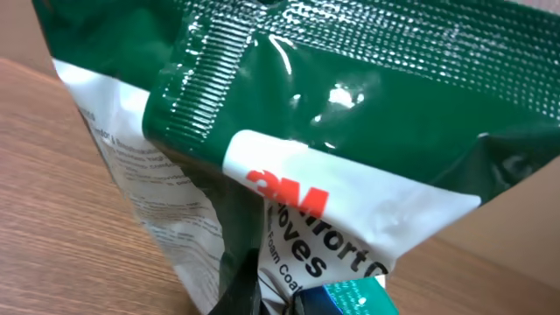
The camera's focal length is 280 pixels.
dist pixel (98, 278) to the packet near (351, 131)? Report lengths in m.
~0.185 m

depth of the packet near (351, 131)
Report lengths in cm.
~6.1 cm

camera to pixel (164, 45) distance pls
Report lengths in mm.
~65 mm

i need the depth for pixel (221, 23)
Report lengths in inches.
~2.5 in

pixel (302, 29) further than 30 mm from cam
Yes

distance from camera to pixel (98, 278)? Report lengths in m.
~0.172 m

